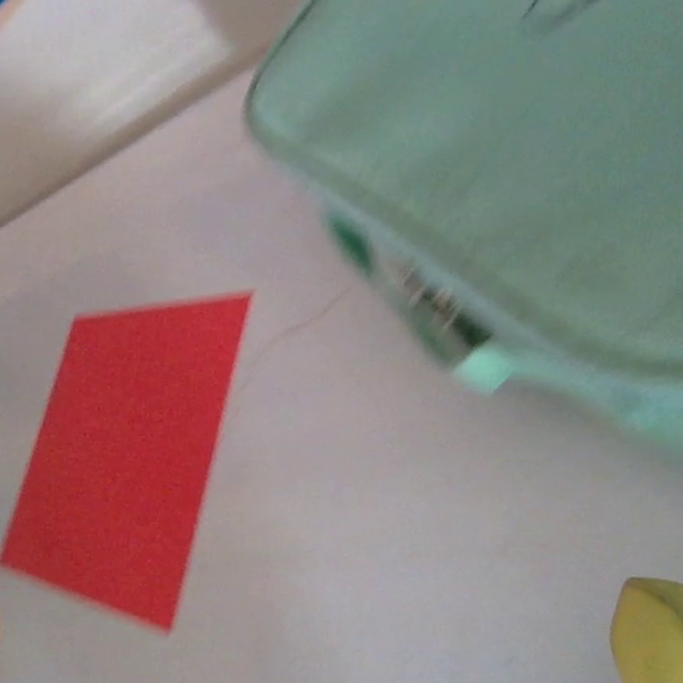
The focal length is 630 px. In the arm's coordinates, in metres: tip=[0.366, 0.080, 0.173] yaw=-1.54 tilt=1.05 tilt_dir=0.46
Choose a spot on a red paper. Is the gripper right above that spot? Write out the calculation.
Red paper: pixel (102, 526)
Going straight down, the gripper lands at: (582, 648)
Gap right in the picture ≈ -0.272 m
Gap up in the picture ≈ 0.077 m
Picture right, in the arm's axes = (cos(yaw), sin(yaw)) = (cos(-1.54), sin(-1.54)) = (0.031, -1.000)
Picture up, in the arm's axes = (-sin(yaw), cos(yaw)) = (1.000, 0.031)
Move = gap right · picture right + gap up · picture up = -0.272 · (0.031, -1.000) + 0.077 · (1.000, 0.031) = (0.069, 0.274) m
Target = tip + move = (0.366, 0.080) + (0.069, 0.274) = (0.435, 0.354) m
Distance to move = √(0.069² + 0.274²) = 0.283 m
Lined up (within 0.02 m)? 0.283 ≥ 0.02, so no
